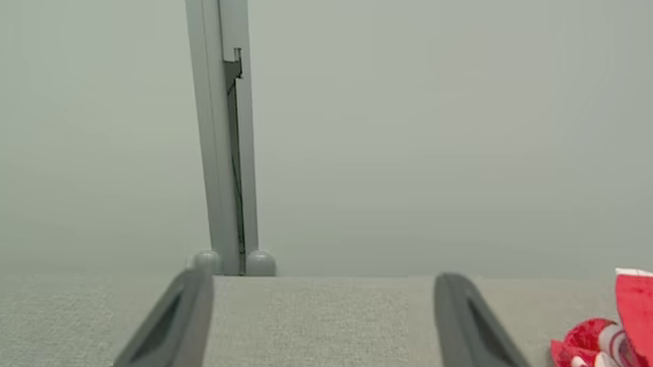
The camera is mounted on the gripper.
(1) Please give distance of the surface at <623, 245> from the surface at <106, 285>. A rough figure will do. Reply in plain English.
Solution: That's roughly 62 cm.
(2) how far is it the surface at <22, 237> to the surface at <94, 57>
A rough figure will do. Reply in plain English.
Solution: approx 27 cm
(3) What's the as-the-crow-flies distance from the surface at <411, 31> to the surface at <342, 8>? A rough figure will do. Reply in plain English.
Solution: Estimated: 8 cm.
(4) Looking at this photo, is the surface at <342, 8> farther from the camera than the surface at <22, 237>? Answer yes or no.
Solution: No
